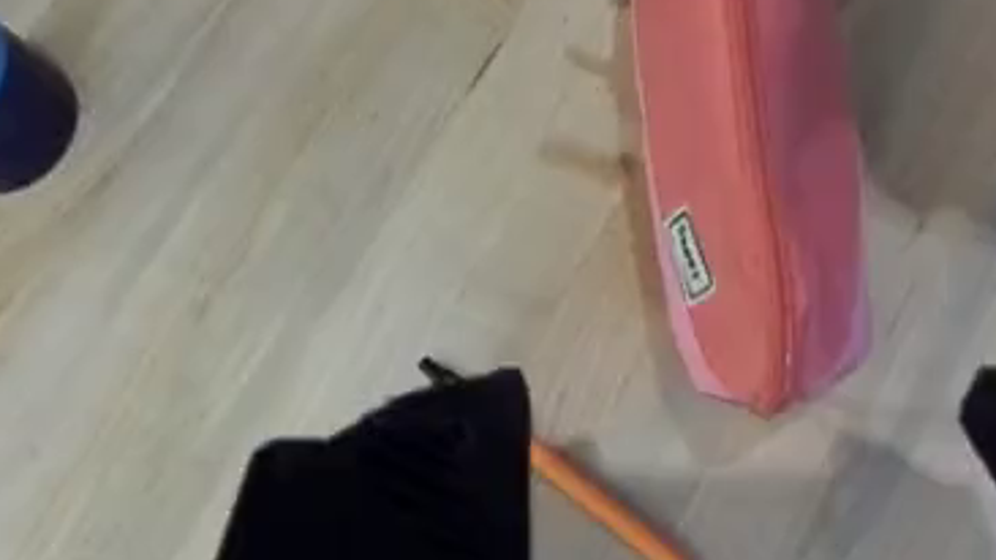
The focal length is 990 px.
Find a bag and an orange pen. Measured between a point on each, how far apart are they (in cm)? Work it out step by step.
Bag: pixel (752, 126), depth: about 35.1 cm
Orange pen: pixel (610, 504), depth: about 40.9 cm
Offset across the image: about 15.1 cm
Depth offset = 40.9 - 35.1 = 5.8 cm
Total distance = sqrt(offset across the image^2 + depth offset^2) = sqrt(15.1^2 + 5.8^2) = 16.2 cm
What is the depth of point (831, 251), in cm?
37.6
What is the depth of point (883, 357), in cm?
41.6
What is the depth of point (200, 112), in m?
0.493
